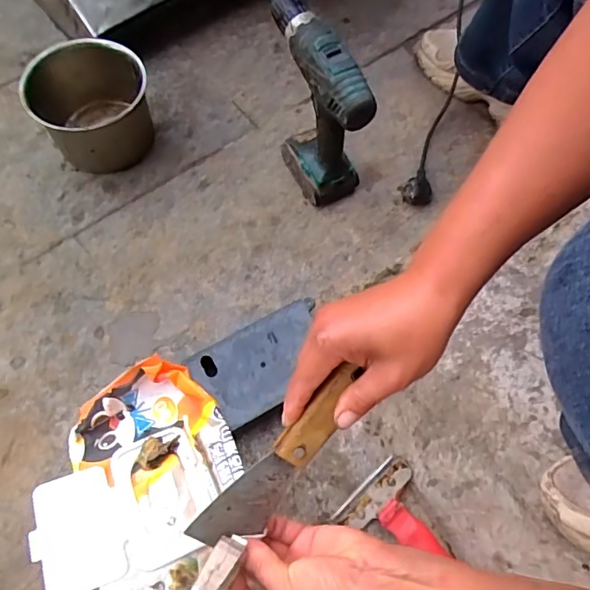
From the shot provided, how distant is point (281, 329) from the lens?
23.78 inches

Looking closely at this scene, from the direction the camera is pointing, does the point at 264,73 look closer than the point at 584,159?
No

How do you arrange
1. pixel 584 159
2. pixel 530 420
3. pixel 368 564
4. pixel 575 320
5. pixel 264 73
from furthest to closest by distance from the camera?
pixel 264 73, pixel 530 420, pixel 368 564, pixel 584 159, pixel 575 320

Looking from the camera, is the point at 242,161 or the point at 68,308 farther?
the point at 242,161

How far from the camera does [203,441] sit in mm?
408

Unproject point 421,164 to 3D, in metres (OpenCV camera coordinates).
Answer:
(0.189, -0.194, 0.745)

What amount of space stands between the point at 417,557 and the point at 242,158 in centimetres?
59.5

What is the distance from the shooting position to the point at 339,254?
68.8cm

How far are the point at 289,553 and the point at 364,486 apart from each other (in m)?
0.200

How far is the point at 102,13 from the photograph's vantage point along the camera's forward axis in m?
0.803

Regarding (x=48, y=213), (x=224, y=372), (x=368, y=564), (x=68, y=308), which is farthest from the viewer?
(x=48, y=213)

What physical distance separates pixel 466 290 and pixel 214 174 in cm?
53.3

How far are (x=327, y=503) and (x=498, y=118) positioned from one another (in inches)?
24.82

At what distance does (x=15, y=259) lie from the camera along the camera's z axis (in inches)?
27.10

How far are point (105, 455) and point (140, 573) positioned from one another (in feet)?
0.343

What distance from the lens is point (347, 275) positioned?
67.3cm

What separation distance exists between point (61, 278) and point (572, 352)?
0.649m

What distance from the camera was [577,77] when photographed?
0.266 meters

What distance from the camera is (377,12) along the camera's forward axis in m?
0.900

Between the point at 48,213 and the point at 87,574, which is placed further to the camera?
the point at 48,213

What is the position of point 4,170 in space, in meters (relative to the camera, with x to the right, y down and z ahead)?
(-0.438, -0.188, 0.755)

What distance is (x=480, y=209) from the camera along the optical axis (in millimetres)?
290

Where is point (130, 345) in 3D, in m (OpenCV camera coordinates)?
(-0.209, 0.064, 0.637)
